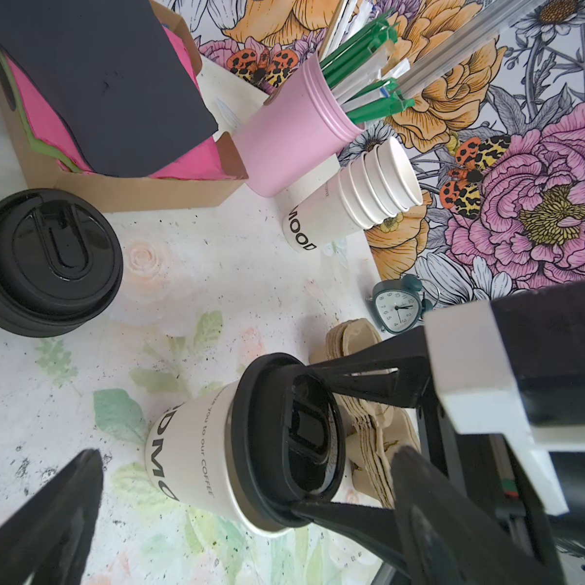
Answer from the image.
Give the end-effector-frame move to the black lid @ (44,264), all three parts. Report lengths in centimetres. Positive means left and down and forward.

[+12.3, -0.9, +11.7]

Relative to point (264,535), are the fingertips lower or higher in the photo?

higher

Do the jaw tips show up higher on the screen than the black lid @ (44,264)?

no

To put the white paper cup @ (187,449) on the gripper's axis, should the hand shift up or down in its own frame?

down

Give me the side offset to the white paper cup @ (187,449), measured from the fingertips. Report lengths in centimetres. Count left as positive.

+3.8

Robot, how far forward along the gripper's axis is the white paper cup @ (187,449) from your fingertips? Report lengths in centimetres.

7.4

